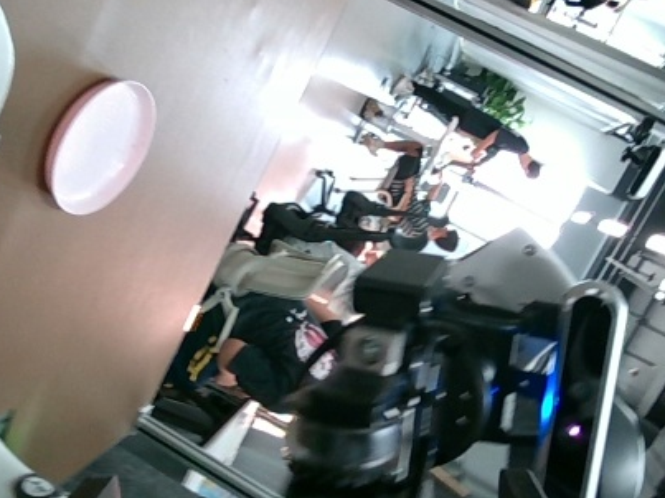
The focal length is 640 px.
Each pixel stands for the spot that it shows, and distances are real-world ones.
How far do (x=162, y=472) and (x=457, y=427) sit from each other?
139.1 centimetres

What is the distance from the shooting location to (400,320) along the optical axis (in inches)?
13.47

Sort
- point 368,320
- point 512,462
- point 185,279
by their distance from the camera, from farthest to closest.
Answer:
1. point 185,279
2. point 512,462
3. point 368,320

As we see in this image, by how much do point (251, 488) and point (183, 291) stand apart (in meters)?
0.515

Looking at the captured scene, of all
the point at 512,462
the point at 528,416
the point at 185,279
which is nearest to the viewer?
the point at 528,416

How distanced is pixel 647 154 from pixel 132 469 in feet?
4.511

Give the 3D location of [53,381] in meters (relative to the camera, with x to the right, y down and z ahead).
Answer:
(-0.458, 0.219, 1.064)

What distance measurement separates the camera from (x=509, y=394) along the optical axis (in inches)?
14.73

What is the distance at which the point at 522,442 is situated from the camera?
38.4 cm

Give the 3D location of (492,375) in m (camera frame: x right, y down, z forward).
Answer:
(0.094, 0.074, 0.371)

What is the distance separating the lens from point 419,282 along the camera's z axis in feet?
1.166

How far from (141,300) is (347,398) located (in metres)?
0.987

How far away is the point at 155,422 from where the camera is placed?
159.8 cm

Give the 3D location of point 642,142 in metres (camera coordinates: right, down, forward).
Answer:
(0.643, -0.220, 1.295)

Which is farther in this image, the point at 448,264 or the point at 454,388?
the point at 448,264

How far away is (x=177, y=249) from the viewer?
50.35 inches

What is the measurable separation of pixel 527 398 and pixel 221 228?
115.6cm

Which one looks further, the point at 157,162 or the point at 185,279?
the point at 185,279

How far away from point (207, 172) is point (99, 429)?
0.613 metres

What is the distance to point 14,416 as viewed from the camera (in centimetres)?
99.7

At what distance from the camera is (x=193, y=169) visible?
1.153 meters

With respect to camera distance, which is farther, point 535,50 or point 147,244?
point 535,50

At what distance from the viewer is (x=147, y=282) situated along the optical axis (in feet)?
4.014
